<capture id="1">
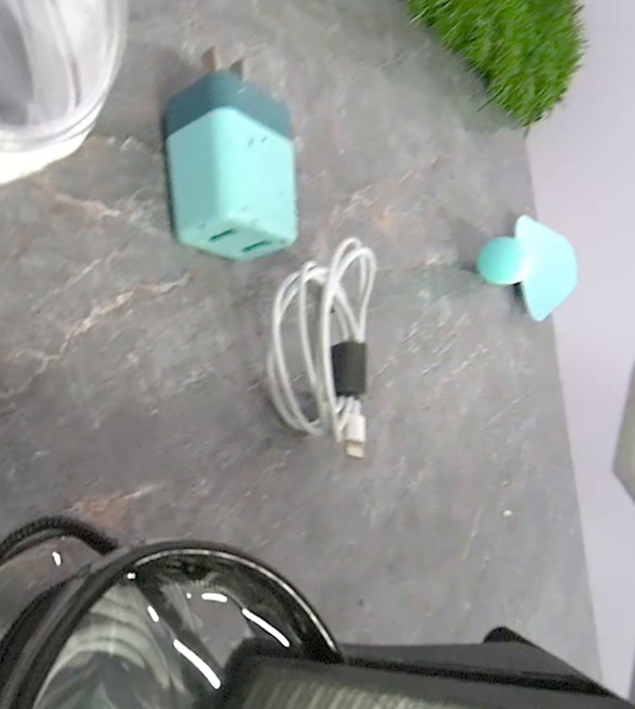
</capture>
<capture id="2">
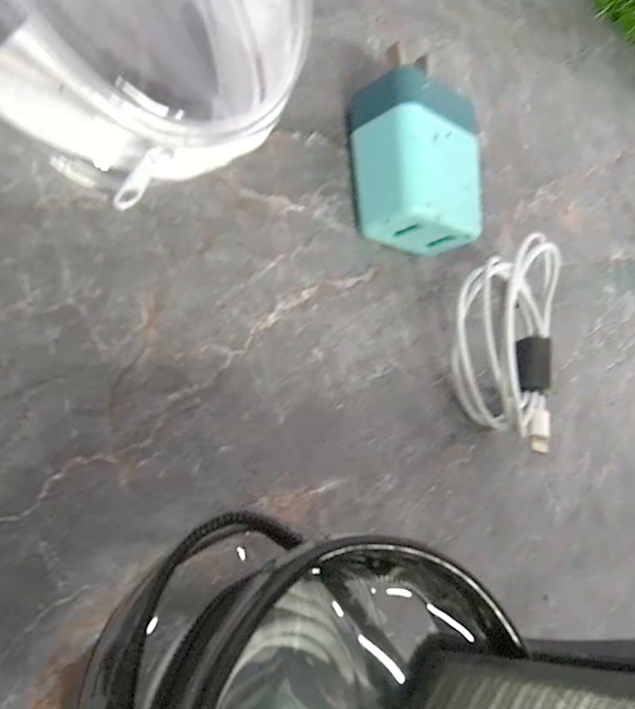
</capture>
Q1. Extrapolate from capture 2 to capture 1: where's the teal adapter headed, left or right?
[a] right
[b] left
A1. b

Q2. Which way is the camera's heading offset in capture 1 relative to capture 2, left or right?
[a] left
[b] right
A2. b

